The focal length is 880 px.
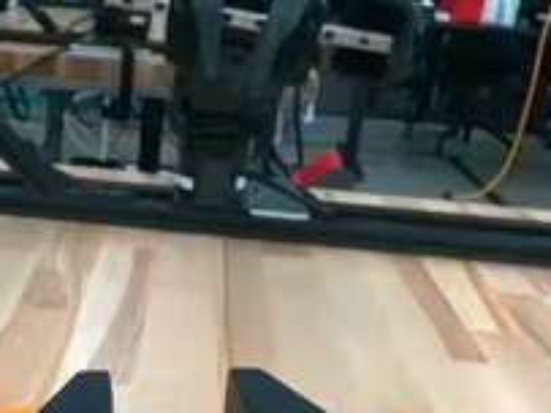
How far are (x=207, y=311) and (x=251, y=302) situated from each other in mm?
40

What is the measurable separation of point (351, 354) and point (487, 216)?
12.58 inches

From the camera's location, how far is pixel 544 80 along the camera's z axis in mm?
3942

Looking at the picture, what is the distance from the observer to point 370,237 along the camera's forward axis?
0.784 metres

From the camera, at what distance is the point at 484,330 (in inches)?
25.28

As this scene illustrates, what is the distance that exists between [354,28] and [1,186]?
379mm

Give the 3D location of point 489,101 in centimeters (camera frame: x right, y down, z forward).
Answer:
(86.2, -42.7, 394.6)

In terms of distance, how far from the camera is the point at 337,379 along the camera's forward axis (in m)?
0.534

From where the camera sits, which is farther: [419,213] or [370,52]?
[419,213]

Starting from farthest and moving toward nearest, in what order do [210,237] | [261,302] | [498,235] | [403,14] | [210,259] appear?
[498,235] → [210,237] → [210,259] → [261,302] → [403,14]

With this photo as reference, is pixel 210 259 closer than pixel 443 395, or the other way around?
pixel 443 395

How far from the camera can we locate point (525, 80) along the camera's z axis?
392.4 cm

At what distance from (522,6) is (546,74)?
0.296m

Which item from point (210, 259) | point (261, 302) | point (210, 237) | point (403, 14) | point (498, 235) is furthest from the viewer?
point (498, 235)

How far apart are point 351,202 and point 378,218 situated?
0.031 meters

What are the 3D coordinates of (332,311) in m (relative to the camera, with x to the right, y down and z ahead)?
(0.037, 0.074, 0.637)

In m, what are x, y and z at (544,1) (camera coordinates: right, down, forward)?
(1.085, -0.844, 4.013)

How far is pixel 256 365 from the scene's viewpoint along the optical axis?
0.537 metres

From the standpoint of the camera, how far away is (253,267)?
0.701 metres

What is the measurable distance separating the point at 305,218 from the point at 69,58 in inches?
40.86

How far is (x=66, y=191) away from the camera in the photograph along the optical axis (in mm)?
764

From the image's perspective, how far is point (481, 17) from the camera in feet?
12.476
